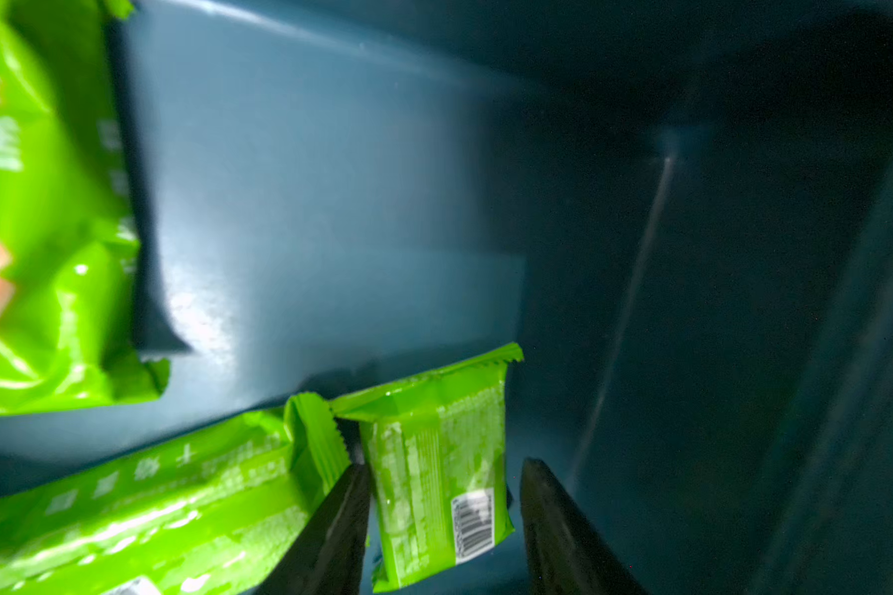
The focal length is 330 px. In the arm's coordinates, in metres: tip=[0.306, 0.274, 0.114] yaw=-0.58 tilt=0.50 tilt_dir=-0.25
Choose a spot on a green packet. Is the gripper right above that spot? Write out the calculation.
Green packet: at (429, 494)
Going straight down, the gripper lands at: (439, 475)
Error right in the picture: about -0.003 m
Error up in the picture: about -0.004 m
Picture right, in the arm's axes = (cos(yaw), sin(yaw)) = (cos(-0.58), sin(-0.58)) = (0.836, -0.548)
Picture up, in the arm's axes = (-sin(yaw), cos(yaw)) = (0.548, 0.836)
Move = error right * picture right + error up * picture up = -0.003 * (0.836, -0.548) + (-0.004) * (0.548, 0.836) = (-0.005, -0.002) m
Goal = tip + move = (0.306, 0.274) + (-0.005, -0.002) = (0.301, 0.272) m
Distance to move = sqrt((-0.005)^2 + (-0.002)^2) = 0.005 m
Lined up (within 0.02 m)? 0.005 < 0.02, so yes
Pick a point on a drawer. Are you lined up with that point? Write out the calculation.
Drawer: at (329, 205)
Going straight down, the gripper lands at: (439, 475)
Error right in the picture: about -0.021 m
Error up in the picture: about 0.071 m
Picture right, in the arm's axes = (cos(yaw), sin(yaw)) = (cos(-0.58), sin(-0.58)) = (0.836, -0.548)
Picture up, in the arm's axes = (-sin(yaw), cos(yaw)) = (0.548, 0.836)
Move = error right * picture right + error up * picture up = -0.021 * (0.836, -0.548) + 0.071 * (0.548, 0.836) = (0.021, 0.071) m
Goal = tip + move = (0.306, 0.274) + (0.021, 0.071) = (0.327, 0.345) m
Distance to move = sqrt(0.021^2 + 0.071^2) = 0.074 m
Lined up (within 0.02 m)? 0.074 >= 0.02, so no
